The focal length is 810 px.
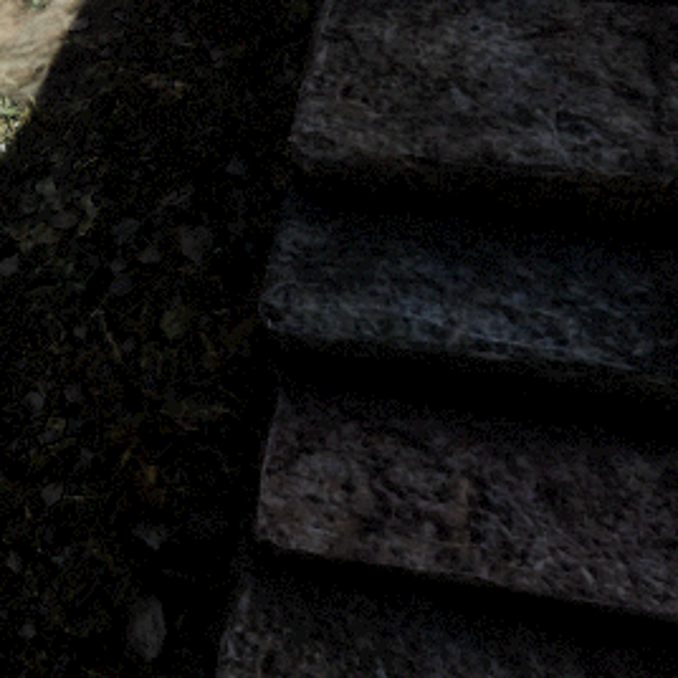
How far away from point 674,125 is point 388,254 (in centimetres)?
94

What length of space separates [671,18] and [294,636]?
245 centimetres

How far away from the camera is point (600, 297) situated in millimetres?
2682

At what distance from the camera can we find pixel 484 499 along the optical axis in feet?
8.74

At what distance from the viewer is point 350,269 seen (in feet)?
8.84

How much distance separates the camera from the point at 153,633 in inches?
122

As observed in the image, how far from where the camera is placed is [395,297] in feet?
8.66

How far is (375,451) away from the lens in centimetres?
273

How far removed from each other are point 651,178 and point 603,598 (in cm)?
125

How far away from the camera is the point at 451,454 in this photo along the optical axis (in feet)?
8.99

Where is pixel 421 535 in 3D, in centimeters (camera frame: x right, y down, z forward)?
(23, 60, 259)

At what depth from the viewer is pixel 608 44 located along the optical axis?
2890mm

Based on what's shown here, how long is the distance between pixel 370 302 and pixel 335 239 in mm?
283

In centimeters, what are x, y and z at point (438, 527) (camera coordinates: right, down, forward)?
(29, 58, 261)

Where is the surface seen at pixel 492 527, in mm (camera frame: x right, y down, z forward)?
(445, 571, 2617)

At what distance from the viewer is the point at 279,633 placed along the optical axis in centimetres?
269
